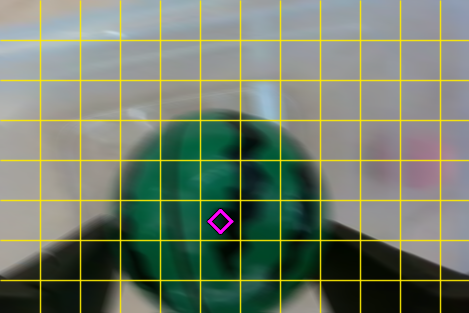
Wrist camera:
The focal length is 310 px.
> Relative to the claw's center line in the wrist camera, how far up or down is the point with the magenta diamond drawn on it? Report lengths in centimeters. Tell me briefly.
Nudge it 2.0 cm up.
